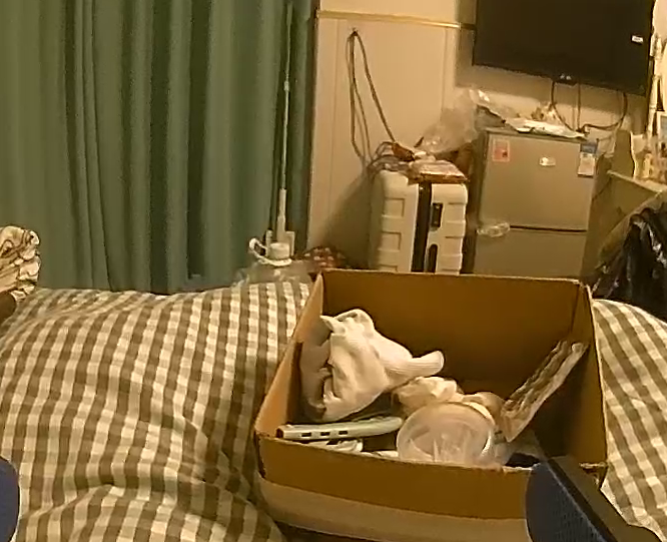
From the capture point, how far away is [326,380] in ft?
1.39

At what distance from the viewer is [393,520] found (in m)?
0.37

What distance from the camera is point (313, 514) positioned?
1.261 ft

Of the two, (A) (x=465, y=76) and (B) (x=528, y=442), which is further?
(A) (x=465, y=76)

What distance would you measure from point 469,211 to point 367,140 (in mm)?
501

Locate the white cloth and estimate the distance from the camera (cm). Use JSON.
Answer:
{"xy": [356, 365], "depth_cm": 42.6}

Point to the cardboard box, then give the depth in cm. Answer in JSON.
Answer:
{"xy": [436, 480], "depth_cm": 34.3}

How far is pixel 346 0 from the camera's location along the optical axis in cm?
209.8

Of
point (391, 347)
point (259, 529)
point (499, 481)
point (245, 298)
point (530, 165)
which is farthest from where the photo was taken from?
point (530, 165)

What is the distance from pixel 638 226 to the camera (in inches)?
50.34

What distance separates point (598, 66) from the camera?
6.881 ft

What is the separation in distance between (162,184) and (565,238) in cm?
147.6

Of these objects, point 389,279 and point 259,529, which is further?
point 389,279

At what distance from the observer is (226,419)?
47.1 centimetres

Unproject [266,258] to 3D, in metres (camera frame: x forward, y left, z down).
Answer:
(1.747, 0.189, -0.034)

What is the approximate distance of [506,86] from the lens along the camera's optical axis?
7.053 feet

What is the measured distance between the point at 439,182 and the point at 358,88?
568 millimetres

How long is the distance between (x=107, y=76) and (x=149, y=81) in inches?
6.54

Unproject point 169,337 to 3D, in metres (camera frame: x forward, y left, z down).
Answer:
(0.519, 0.142, 0.057)
